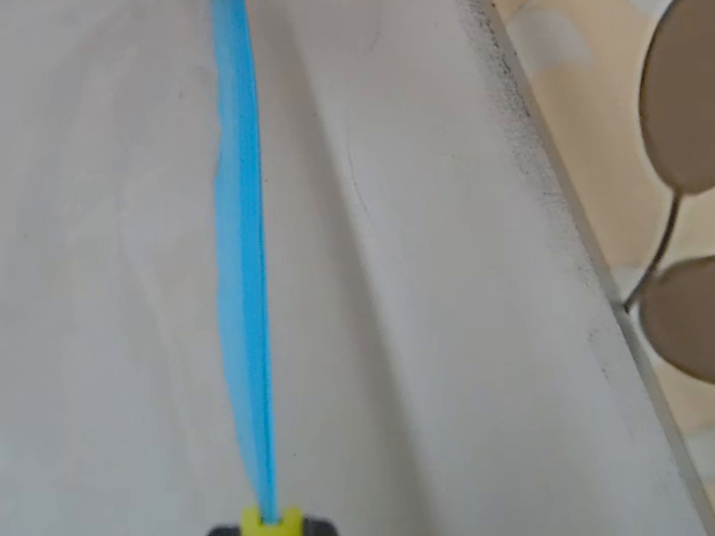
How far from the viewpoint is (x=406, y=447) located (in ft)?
0.982

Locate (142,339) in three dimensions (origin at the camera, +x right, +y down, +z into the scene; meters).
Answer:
(-0.081, 0.024, 0.251)

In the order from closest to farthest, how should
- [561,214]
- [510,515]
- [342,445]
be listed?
[342,445] → [510,515] → [561,214]

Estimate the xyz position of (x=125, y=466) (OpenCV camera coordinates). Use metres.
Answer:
(-0.080, 0.062, 0.234)

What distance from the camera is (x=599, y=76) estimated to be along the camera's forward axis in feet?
1.419

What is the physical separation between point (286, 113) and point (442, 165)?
9.3 cm

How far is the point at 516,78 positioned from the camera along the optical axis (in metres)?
0.469

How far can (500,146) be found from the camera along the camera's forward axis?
40.4 cm

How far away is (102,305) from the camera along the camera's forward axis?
0.247m

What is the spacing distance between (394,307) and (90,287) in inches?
5.44

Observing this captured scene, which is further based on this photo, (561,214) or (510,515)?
(561,214)

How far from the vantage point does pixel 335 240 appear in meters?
0.317

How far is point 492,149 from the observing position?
0.399 m

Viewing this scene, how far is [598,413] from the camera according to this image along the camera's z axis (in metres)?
0.367

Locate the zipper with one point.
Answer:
[245,215]

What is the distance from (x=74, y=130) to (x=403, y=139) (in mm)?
173

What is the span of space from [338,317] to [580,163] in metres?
0.225
